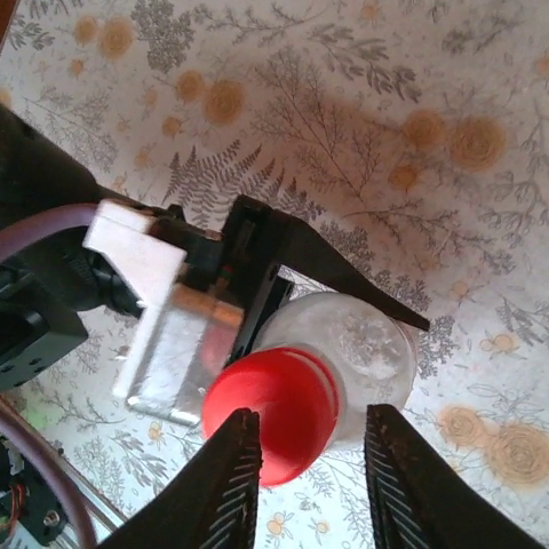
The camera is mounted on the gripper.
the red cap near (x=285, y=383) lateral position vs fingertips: 6 millimeters to the left
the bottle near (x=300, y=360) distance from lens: 114 millimeters
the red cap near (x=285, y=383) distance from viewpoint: 107 millimeters
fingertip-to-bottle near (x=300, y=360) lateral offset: 3 millimeters to the left
